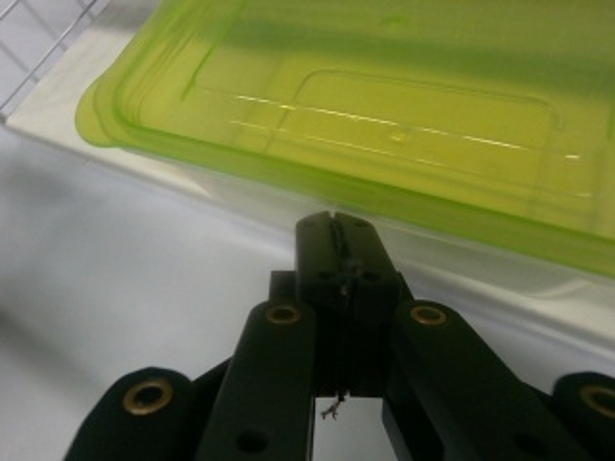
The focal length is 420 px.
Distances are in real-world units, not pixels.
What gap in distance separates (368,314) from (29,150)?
21.6 centimetres

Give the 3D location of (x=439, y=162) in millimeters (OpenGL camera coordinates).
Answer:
(43, 23, -140)

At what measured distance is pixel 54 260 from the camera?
17.6 centimetres

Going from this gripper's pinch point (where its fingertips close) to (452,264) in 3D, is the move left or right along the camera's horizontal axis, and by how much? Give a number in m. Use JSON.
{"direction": "right", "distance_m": 0.039}

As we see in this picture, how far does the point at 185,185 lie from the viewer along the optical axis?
0.163 m

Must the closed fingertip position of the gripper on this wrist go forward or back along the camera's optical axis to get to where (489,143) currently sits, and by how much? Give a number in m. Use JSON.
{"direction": "forward", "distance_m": 0.024}

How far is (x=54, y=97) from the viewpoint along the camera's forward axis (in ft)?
0.670

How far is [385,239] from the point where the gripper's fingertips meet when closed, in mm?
18

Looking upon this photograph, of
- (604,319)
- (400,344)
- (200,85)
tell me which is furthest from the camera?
(200,85)

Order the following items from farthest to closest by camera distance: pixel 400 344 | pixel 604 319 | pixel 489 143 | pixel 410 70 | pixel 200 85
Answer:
pixel 200 85
pixel 410 70
pixel 489 143
pixel 604 319
pixel 400 344

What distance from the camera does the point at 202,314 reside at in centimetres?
15.0

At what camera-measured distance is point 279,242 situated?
157 mm

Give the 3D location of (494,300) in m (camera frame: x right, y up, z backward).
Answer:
(0.053, -0.020, -0.122)

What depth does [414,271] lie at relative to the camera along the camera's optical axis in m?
0.112

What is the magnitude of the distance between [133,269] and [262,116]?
0.082 m

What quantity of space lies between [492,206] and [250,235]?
85 millimetres

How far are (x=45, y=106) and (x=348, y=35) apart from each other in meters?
0.153

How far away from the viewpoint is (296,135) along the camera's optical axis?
16.6 cm

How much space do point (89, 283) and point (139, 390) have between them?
0.410ft

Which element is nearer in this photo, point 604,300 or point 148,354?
point 604,300

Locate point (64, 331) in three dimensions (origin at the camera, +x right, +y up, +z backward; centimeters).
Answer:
(-9.5, -3.9, -15.8)

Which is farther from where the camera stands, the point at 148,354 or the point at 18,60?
the point at 18,60

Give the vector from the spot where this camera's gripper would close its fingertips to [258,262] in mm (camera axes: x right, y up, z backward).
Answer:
(-22, -5, -42)

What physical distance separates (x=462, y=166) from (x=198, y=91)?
118 mm

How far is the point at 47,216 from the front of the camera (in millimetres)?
189

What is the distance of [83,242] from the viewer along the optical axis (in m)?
0.177

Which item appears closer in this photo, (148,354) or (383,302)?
(383,302)
